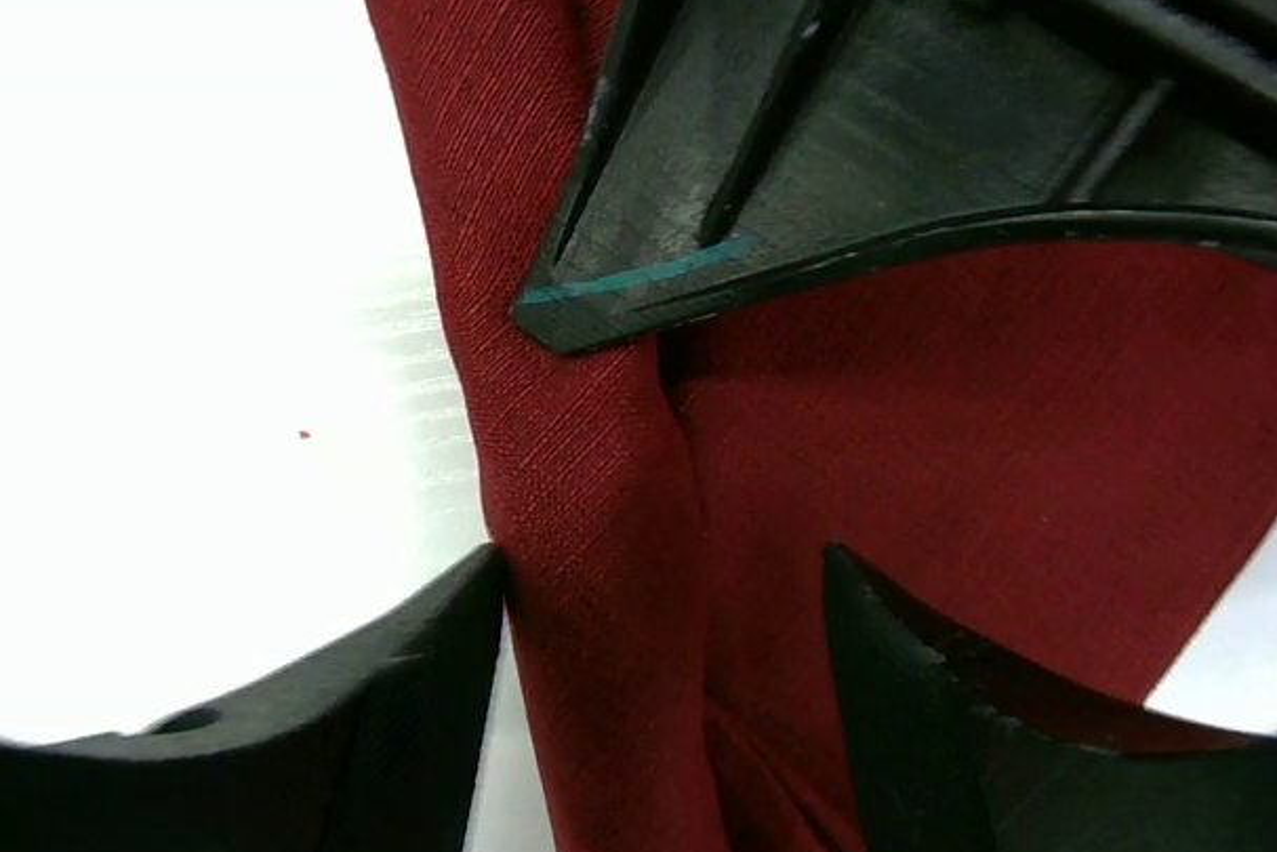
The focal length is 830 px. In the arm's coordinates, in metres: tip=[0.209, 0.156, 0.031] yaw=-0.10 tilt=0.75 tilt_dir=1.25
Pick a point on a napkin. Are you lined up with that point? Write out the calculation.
Napkin: pixel (590, 573)
Where the gripper would land if lowered straight down: (658, 562)
Error right in the picture ≈ -0.013 m
Error up in the picture ≈ 0.001 m
Picture right, in the arm's axes = (cos(yaw), sin(yaw)) = (cos(-0.10), sin(-0.10)) = (0.995, -0.100)
Picture up, in the arm's axes = (-sin(yaw), cos(yaw)) = (0.100, 0.995)
Move = error right · picture right + error up · picture up = -0.013 · (0.995, -0.100) + 0.001 · (0.100, 0.995) = (-0.013, 0.002) m
Target = tip + move = (0.209, 0.156) + (-0.013, 0.002) = (0.196, 0.158) m
Distance to move = √((-0.013)² + 0.002²) = 0.013 m
Lined up (within 0.02 m)? 0.013 < 0.02, so yes
